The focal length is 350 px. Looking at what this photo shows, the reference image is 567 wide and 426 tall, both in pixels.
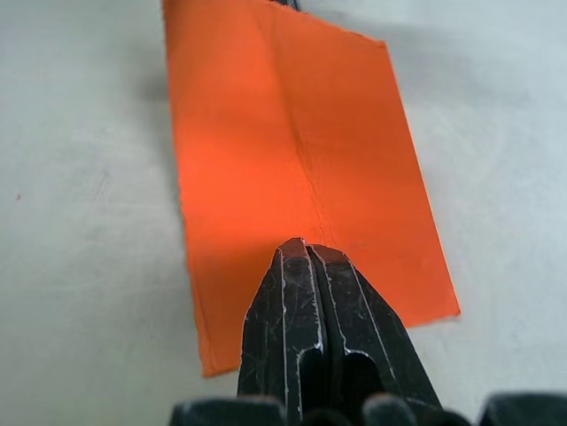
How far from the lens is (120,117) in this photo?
12.6 cm

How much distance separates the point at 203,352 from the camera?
3.77 inches

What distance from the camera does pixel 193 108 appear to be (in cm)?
11.8

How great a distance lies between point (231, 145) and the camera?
11.6 cm

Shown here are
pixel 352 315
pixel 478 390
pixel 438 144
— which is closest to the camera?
pixel 352 315

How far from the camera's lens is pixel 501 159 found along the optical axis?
0.149 meters

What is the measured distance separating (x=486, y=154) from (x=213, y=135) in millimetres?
116

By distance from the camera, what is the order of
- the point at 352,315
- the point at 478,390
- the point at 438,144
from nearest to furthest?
the point at 352,315, the point at 478,390, the point at 438,144

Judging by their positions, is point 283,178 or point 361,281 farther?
point 283,178

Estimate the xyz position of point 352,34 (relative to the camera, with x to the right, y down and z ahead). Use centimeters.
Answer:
(2.9, -7.4, 14.5)

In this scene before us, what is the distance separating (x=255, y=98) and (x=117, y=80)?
0.055 metres

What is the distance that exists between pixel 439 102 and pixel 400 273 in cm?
8.4

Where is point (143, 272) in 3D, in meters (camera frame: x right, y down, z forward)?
(-0.043, 0.019, 0.105)

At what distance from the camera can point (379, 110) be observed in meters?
0.135

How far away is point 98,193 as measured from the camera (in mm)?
114

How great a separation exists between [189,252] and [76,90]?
0.078 metres

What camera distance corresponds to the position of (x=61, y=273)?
0.101 metres

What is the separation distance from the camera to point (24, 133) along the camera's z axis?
118 millimetres

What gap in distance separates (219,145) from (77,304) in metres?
0.064

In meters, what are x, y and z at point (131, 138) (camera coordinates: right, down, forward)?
(-0.054, -0.025, 0.123)

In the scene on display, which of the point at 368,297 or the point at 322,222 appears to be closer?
the point at 368,297

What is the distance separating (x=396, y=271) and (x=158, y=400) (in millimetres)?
80
